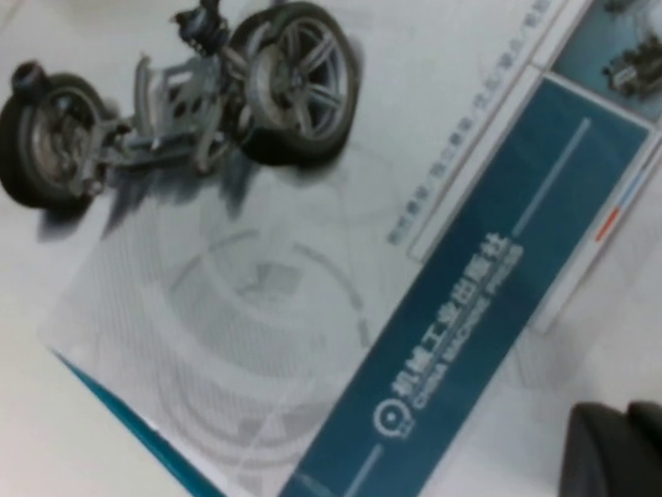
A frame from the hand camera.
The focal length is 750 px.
more distant of the surface at column 600, row 84 / the surface at column 131, row 435:
The surface at column 131, row 435.
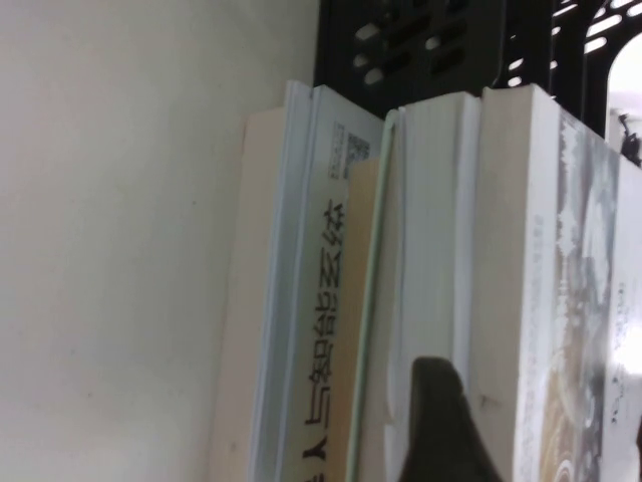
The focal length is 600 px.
more distant of the surface at column 142, row 250 / the surface at column 37, row 163:
The surface at column 142, row 250.
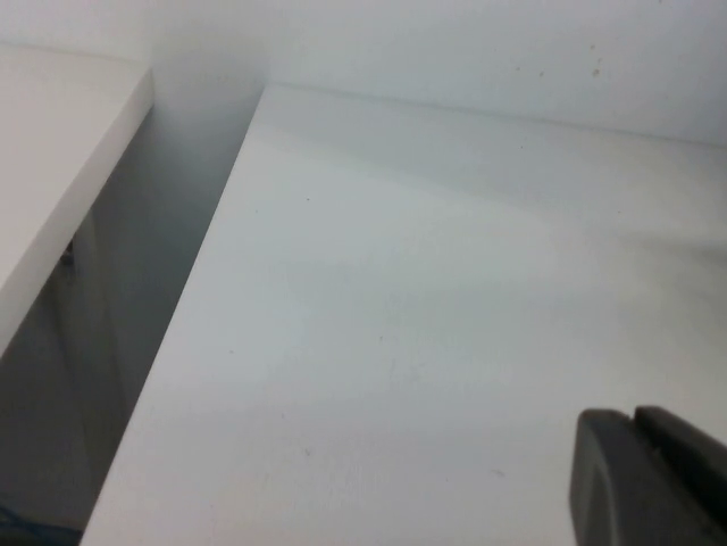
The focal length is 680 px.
more distant of the surface at column 544, row 185 / the surface at column 573, row 122:
The surface at column 573, row 122.
